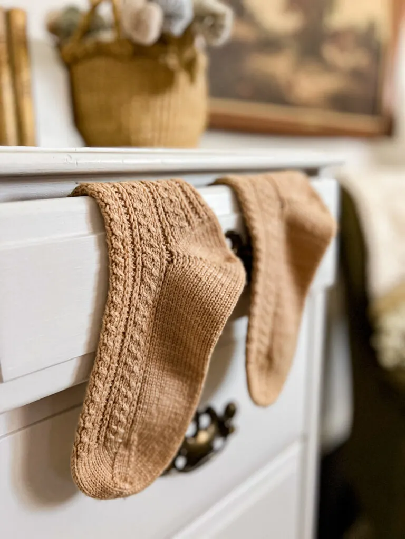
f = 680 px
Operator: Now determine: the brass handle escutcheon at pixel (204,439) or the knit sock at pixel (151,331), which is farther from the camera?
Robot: The brass handle escutcheon
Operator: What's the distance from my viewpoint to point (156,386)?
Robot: Roughly 531 millimetres
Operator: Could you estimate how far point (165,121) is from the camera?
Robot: Roughly 687 millimetres
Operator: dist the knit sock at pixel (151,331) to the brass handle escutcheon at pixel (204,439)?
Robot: Roughly 172 millimetres
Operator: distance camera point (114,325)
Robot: Roughly 493 millimetres
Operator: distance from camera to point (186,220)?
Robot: Roughly 531 millimetres
